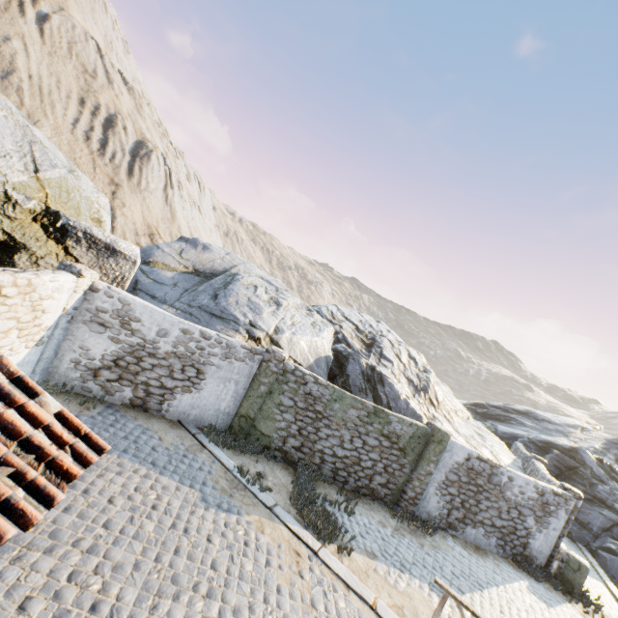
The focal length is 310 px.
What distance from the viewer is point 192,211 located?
40969mm

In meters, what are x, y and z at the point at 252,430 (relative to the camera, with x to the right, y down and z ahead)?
(-1.84, 3.96, 10.09)

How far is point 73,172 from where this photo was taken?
11.9 meters

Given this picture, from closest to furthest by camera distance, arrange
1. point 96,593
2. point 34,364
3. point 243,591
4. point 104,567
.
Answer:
point 96,593, point 104,567, point 243,591, point 34,364

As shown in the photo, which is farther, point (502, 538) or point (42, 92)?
point (42, 92)

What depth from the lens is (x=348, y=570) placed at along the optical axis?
271 inches

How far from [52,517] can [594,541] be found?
2356cm

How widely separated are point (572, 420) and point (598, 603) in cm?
2145

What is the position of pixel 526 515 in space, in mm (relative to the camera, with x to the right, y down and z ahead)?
(7873, 7454, 11172)

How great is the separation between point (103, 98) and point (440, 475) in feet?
147

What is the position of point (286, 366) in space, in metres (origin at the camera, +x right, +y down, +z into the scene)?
(-0.74, 1.88, 10.11)

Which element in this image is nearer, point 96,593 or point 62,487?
point 62,487

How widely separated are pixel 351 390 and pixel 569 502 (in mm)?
8686

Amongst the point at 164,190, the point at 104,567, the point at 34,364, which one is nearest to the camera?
the point at 104,567

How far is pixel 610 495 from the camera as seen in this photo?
17.2 metres

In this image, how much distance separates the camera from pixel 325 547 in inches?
288

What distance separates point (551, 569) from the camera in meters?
11.7

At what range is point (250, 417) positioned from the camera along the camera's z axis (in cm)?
999

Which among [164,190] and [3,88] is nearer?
[3,88]

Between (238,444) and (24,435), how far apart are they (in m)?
8.36

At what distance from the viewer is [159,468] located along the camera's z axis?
723 centimetres

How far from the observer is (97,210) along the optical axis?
497 inches

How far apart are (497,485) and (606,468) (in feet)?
46.9
